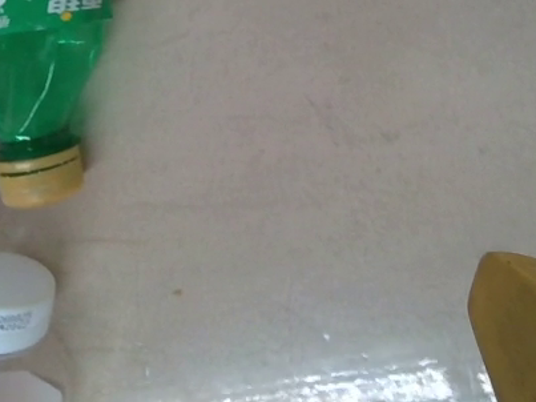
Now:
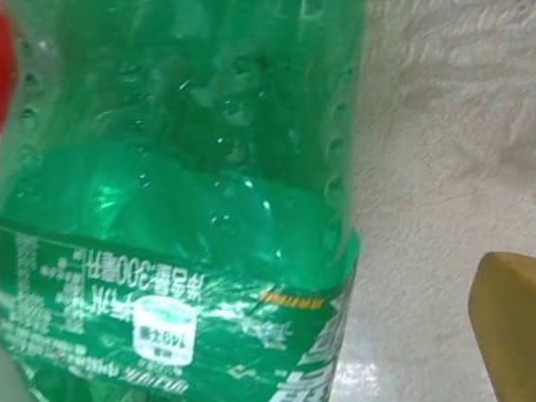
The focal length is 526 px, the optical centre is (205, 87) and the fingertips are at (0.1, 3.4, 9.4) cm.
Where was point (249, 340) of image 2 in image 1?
out of view
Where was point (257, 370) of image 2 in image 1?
out of view
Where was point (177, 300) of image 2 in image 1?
out of view
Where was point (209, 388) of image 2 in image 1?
[18, 15]
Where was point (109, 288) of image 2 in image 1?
out of view
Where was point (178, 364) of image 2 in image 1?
[0, 4]
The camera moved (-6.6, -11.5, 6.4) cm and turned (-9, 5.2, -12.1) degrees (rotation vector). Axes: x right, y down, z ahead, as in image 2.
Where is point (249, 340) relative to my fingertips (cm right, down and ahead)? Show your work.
Match in image 1: out of view, so can't triangulate
Estimated depth ≈ 8.6 cm
Right of the camera = (x - centre x) × depth / focal length = (249 - 205) × 8.6 / 526 = 0.7 cm
Down from the camera = (y - centre y) × depth / focal length = (340 - 87) × 8.6 / 526 = 4.1 cm
From the fingertips = (right, down, depth) - fingertips = (0.7, 4.1, 8.6) - (0.1, 3.4, 9.4) = (0.6, 0.7, -0.8) cm
Between the fingers? yes
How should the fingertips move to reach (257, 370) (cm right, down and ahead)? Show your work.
Match in image 1: out of view, so can't triangulate
Estimated depth ≈ 8.8 cm
Right of the camera = (x - centre x) × depth / focal length = (257 - 205) × 8.8 / 526 = 0.9 cm
Down from the camera = (y - centre y) × depth / focal length = (370 - 87) × 8.8 / 526 = 4.7 cm
From the fingertips = (right, down, depth) - fingertips = (0.9, 4.7, 8.8) - (0.1, 3.4, 9.4) = (0.8, 1.3, -0.6) cm
Between the fingers? yes
